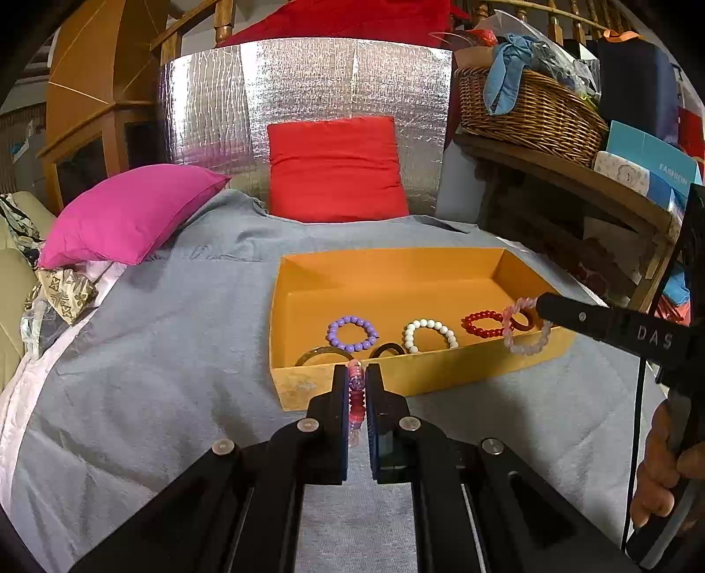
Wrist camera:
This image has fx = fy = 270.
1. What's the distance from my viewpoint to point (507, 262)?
That's 0.397 meters.
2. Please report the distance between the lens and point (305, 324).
0.333 meters.
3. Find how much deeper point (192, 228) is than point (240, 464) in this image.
About 0.401 meters.
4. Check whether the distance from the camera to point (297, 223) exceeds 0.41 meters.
yes
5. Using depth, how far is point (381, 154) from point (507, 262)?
Best guess: 0.540 meters.
